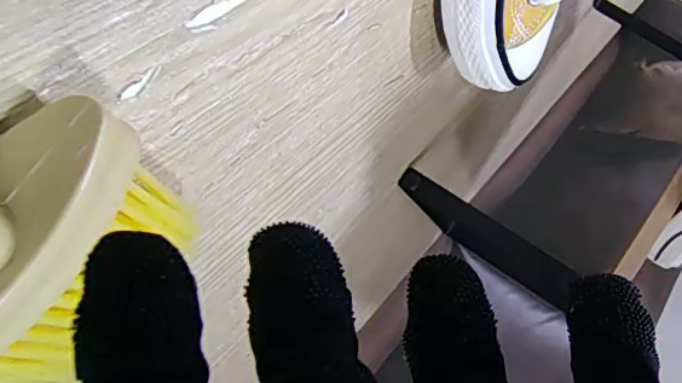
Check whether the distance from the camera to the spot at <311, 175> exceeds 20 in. No.
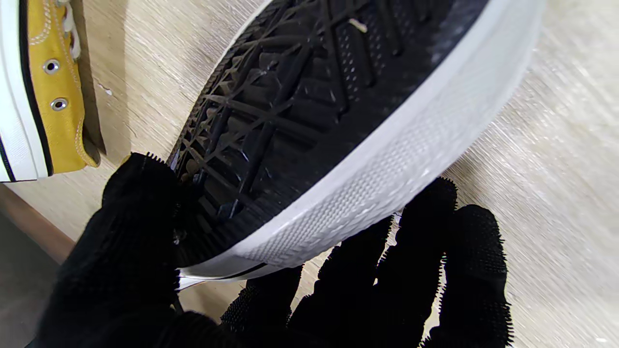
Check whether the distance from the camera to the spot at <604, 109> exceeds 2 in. Yes.
